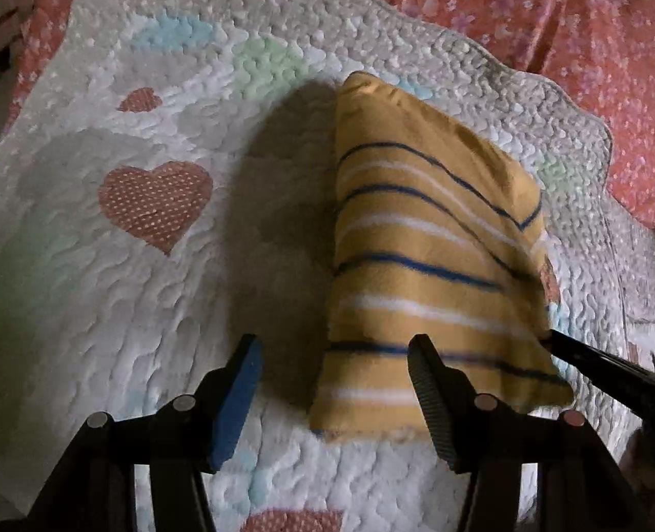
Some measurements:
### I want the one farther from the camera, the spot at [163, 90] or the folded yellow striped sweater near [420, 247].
Looks like the spot at [163, 90].

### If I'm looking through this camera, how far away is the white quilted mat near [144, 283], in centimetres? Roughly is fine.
Depth: 17 cm.

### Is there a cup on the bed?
No, there is no cup in view.

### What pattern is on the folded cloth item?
It has dark blue and white stripes on a mustard yellow background.

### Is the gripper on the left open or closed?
It looks open.

